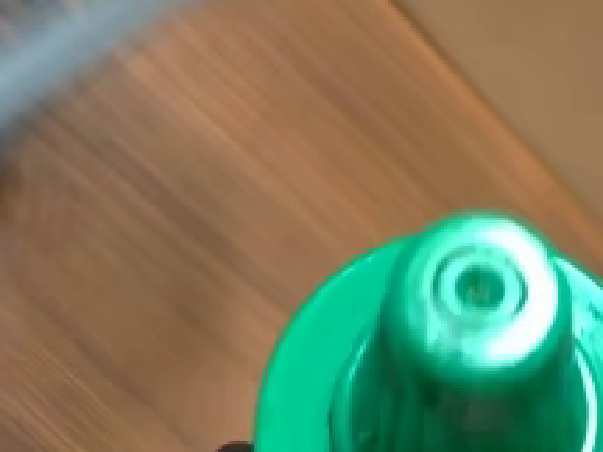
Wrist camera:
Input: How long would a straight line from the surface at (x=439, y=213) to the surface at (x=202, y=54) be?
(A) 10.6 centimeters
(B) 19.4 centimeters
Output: B
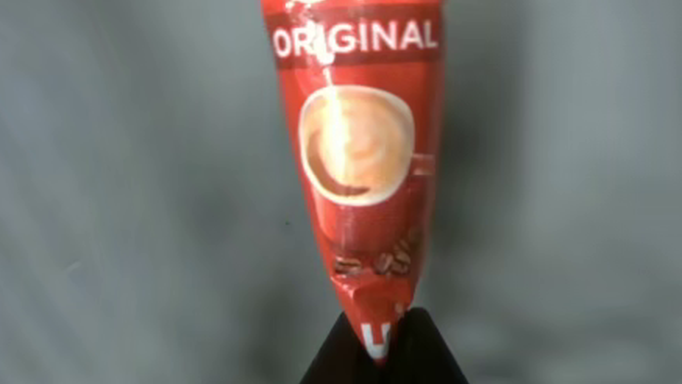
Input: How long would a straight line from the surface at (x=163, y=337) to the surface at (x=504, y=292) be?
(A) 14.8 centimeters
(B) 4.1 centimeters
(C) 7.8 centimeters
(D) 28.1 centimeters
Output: C
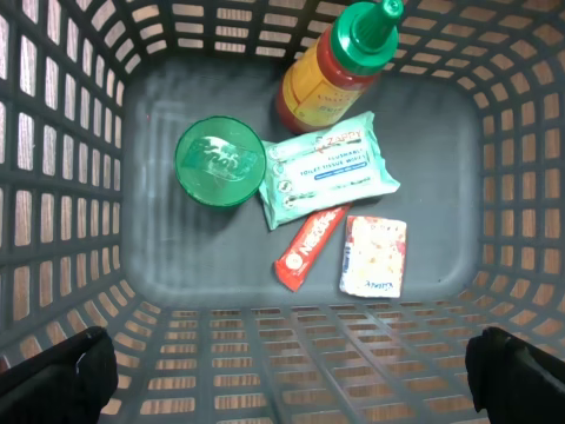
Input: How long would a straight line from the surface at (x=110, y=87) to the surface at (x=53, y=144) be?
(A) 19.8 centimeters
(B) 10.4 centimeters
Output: B
